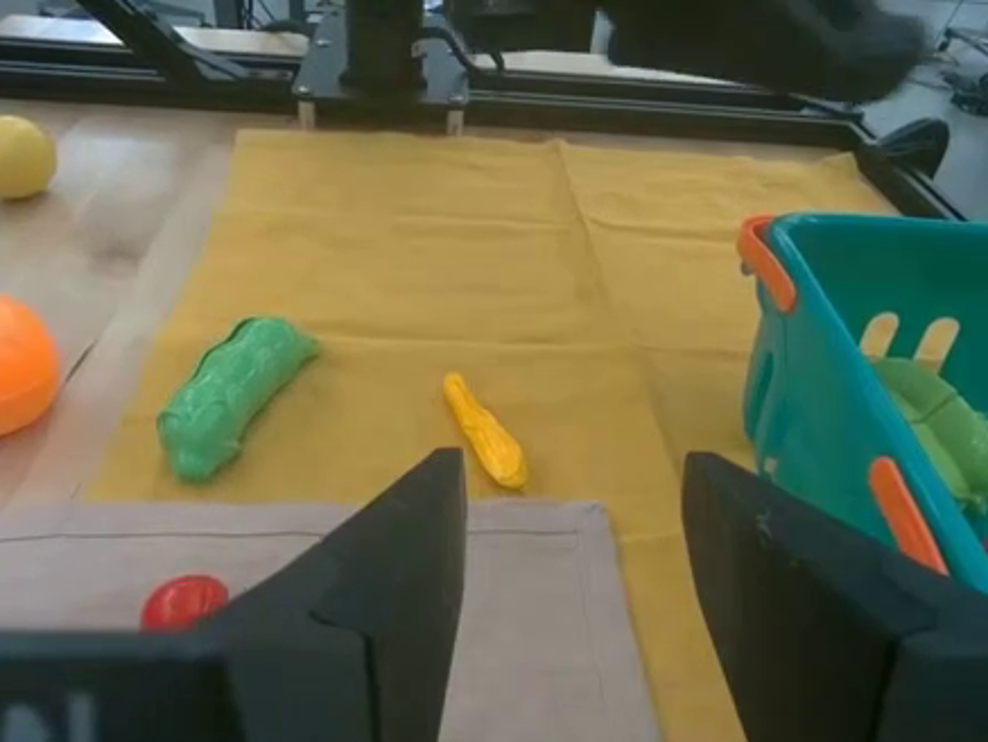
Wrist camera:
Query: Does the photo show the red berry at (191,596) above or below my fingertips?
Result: Below
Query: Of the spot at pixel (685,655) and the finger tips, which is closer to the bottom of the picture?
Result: The spot at pixel (685,655)
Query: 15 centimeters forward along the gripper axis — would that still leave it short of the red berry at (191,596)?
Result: No
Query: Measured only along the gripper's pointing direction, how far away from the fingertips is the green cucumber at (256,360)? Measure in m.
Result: 0.184 meters
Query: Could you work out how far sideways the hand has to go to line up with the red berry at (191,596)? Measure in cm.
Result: Left by 10.3 centimeters
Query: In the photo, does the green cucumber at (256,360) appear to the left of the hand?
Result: Yes
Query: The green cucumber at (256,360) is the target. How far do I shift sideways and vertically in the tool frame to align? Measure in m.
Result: Left by 0.108 meters / down by 0.043 meters
